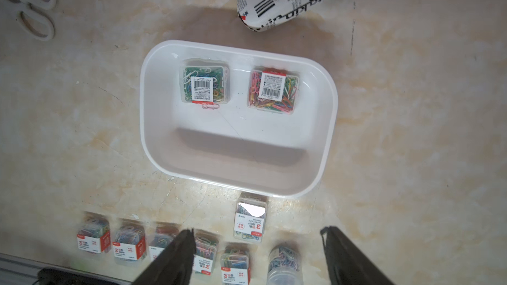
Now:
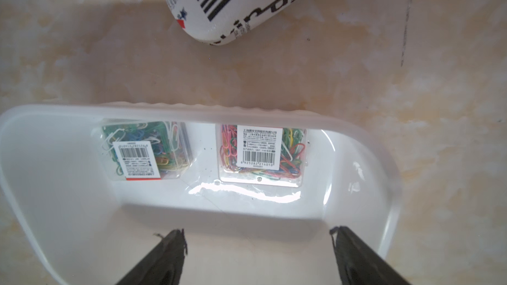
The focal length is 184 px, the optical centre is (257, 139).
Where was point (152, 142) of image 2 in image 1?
[213, 79]
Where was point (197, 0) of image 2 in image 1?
[254, 7]
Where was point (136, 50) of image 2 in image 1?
[211, 31]
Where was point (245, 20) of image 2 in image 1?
[273, 20]
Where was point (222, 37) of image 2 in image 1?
[262, 26]
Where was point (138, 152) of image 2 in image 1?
[204, 84]
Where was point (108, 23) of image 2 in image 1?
[199, 16]
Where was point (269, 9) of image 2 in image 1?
[285, 16]
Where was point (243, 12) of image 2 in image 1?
[273, 16]
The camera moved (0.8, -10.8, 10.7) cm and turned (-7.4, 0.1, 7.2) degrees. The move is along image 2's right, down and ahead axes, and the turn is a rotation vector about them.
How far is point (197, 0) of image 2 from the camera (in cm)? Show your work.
Match in image 1: (254, 7)
Lens distortion: small, but non-square pixels can throw off triangulation
Estimated depth ≈ 10.2 cm
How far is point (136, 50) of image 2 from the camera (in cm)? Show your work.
Match in image 1: (211, 31)
Lens distortion: small, but non-square pixels can throw off triangulation
Estimated depth ≈ 15.0 cm
